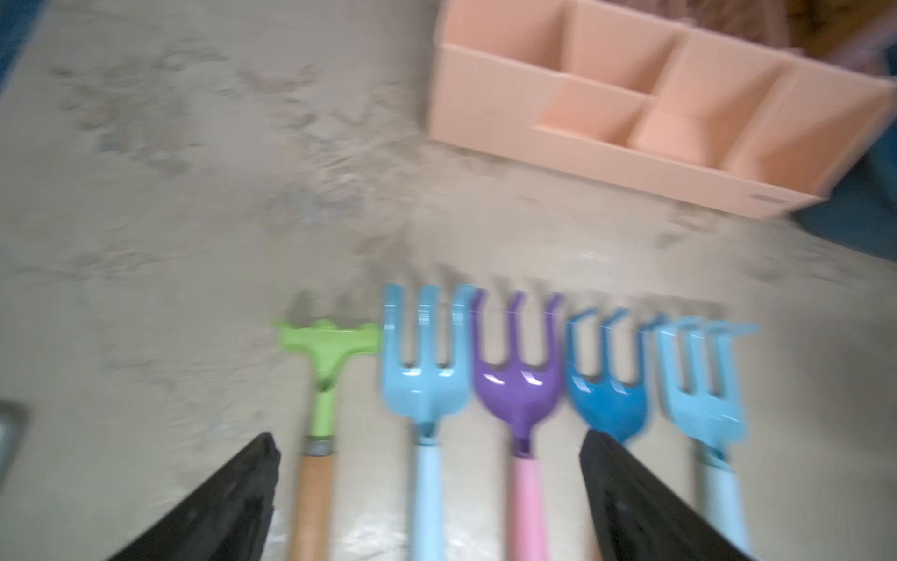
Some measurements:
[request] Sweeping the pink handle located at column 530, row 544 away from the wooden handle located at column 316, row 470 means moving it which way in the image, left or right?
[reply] right
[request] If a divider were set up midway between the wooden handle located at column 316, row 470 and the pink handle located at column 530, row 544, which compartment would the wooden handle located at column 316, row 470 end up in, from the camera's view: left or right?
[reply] left
